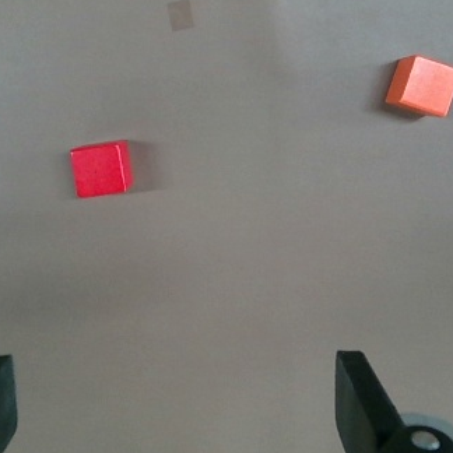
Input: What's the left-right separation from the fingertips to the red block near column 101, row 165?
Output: left by 100 mm
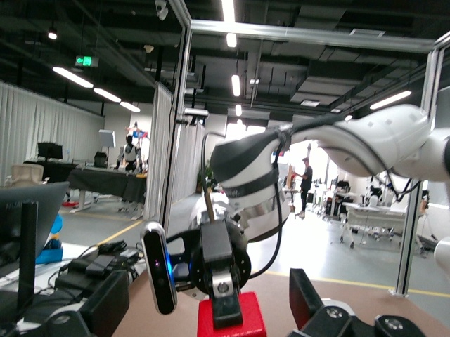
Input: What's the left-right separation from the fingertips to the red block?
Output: right by 32 mm
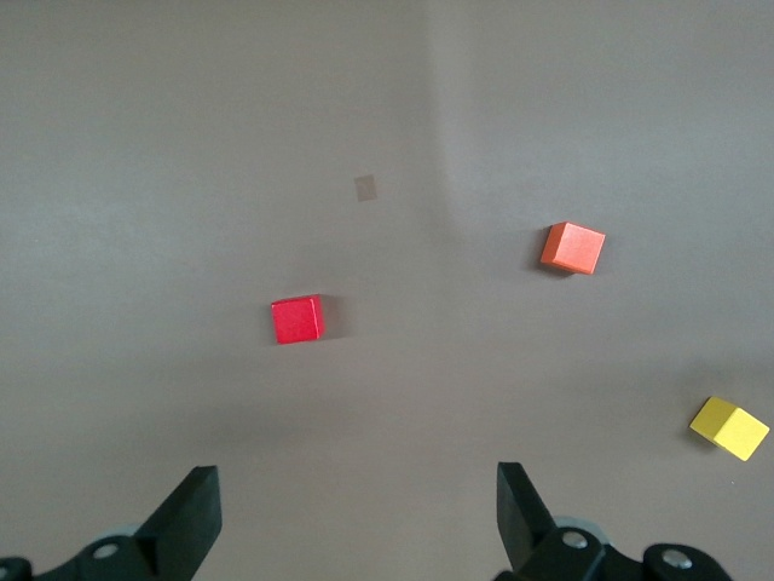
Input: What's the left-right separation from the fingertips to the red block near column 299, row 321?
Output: left by 96 mm
